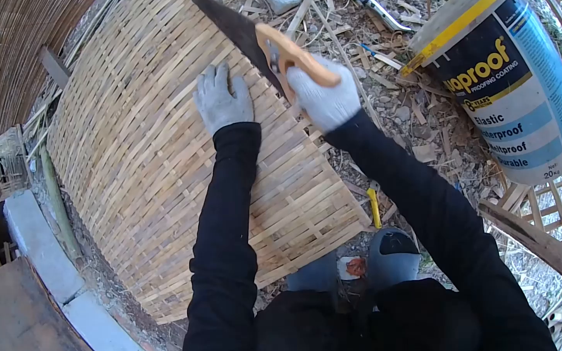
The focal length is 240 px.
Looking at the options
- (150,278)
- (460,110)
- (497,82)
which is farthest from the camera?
(150,278)

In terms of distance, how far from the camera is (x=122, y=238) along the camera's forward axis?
676 mm

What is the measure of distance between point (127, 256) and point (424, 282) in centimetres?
88.7

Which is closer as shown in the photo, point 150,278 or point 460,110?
point 460,110

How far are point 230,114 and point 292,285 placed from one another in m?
0.42

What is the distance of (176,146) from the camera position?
21.00 inches

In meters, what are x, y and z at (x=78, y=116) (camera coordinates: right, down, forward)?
(-0.751, -0.213, 0.620)

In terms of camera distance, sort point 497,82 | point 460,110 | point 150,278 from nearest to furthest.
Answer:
point 497,82 → point 460,110 → point 150,278

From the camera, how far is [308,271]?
20.54 inches

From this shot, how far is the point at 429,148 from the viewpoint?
47.3cm

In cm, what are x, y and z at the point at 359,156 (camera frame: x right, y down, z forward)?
(10.6, -2.6, 30.9)

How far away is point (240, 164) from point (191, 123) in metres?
0.20

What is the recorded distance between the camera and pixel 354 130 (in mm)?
291

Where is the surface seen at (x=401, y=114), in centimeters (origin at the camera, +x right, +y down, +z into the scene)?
(27.6, -14.0, 48.6)

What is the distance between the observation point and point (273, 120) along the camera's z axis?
46.8 cm

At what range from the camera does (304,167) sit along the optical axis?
0.47 m

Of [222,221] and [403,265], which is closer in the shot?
[222,221]

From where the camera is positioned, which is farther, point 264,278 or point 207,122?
point 264,278

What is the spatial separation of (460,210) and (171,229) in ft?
2.10

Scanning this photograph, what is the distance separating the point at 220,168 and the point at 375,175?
9.87 inches

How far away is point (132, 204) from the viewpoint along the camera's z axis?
24.41 inches

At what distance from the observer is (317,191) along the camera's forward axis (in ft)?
1.56

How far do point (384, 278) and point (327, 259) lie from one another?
151mm
